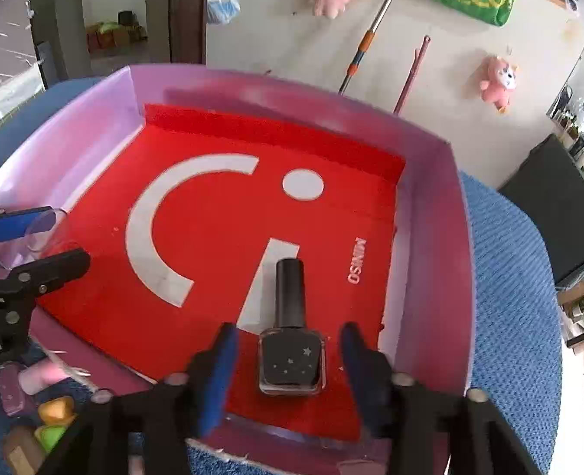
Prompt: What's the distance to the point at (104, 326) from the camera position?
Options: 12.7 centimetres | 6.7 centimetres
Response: 12.7 centimetres

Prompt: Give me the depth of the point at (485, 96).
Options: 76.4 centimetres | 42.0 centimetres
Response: 76.4 centimetres

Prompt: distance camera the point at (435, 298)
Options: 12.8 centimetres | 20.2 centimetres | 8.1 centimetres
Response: 12.8 centimetres

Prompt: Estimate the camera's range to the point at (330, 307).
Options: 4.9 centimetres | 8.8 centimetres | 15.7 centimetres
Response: 15.7 centimetres

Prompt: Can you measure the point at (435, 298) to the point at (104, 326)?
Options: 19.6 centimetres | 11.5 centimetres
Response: 19.6 centimetres

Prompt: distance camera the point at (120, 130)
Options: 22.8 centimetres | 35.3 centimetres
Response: 22.8 centimetres

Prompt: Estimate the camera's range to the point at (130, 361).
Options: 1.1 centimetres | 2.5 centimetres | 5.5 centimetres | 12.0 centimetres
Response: 12.0 centimetres

